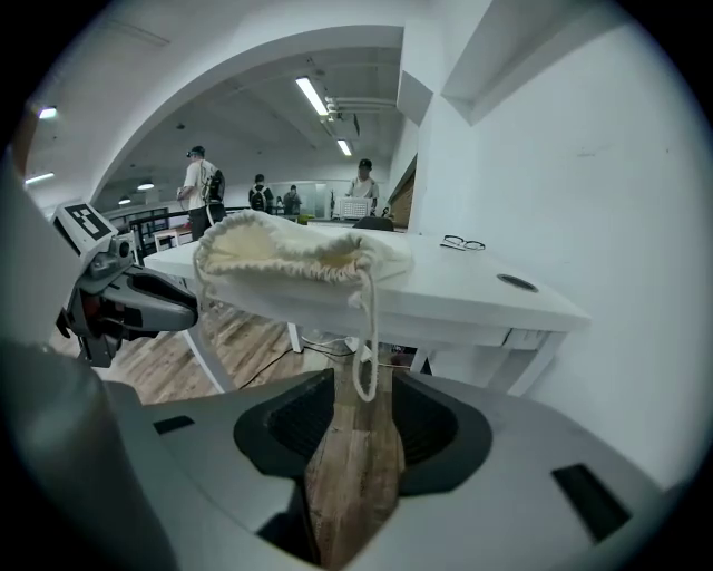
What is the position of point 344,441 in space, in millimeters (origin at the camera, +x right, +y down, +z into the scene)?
(-64, 709, 611)

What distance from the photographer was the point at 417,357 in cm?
89.3

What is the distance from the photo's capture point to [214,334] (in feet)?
3.896

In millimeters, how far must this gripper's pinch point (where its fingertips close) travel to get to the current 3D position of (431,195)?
828

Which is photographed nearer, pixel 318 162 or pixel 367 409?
pixel 367 409

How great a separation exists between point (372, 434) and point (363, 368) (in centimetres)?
40.6

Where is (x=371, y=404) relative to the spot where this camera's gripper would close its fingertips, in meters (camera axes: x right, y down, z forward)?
(0.075, 0.569, 0.680)

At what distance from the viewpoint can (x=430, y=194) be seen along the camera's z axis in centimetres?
68.5

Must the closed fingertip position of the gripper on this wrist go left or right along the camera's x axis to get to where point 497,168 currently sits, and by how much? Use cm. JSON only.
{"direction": "right", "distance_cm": 48.3}

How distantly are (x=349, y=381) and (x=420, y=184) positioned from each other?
3.850 feet

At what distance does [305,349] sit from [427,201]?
3.860ft

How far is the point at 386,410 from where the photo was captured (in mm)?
752

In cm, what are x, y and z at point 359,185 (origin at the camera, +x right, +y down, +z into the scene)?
(0.8, -162.0, 242.7)

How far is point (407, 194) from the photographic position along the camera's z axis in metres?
2.458

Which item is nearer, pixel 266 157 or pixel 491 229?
pixel 491 229

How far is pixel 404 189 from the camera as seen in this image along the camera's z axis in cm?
260.2

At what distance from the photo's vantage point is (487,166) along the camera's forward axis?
1.498ft

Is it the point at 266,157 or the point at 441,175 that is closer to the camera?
the point at 441,175

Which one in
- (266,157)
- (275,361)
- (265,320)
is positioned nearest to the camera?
(275,361)

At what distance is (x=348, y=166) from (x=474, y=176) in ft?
19.185

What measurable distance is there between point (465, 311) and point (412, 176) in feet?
8.033

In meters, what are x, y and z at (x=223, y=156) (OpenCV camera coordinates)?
(-4.975, -4.808, 4.185)

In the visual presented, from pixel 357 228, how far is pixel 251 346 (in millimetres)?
1347

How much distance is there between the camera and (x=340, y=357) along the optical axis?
1069 mm

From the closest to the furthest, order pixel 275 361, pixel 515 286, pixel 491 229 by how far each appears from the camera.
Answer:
pixel 515 286 → pixel 491 229 → pixel 275 361

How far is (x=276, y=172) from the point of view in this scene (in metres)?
5.139

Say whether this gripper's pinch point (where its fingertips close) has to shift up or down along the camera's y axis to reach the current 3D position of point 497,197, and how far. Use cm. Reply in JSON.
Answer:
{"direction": "up", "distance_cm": 35.4}
